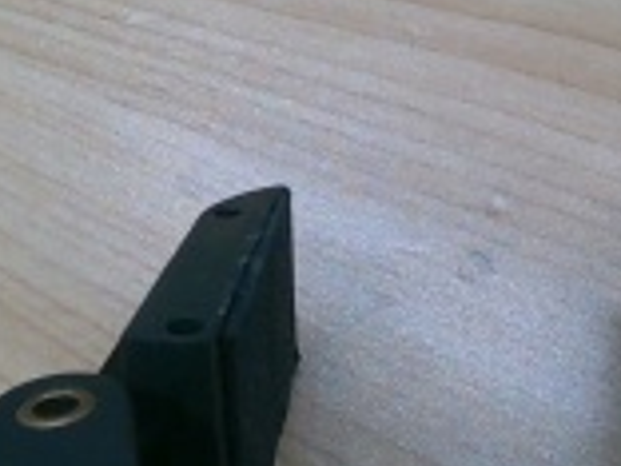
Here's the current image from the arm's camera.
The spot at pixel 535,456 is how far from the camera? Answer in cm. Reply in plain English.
The spot at pixel 535,456 sits 10.4 cm from the camera.
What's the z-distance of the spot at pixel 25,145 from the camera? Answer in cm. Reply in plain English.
The depth of the spot at pixel 25,145 is 13.3 cm.
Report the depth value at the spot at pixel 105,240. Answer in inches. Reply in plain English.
In camera coordinates, the spot at pixel 105,240 has a depth of 4.9 in.
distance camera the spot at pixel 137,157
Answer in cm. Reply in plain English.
The spot at pixel 137,157 appears at a camera distance of 13.0 cm.
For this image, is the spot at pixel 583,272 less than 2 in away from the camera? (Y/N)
N
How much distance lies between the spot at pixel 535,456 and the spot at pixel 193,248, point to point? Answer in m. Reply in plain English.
Going straight from the spot at pixel 535,456 to the spot at pixel 193,248 covers 0.051 m.
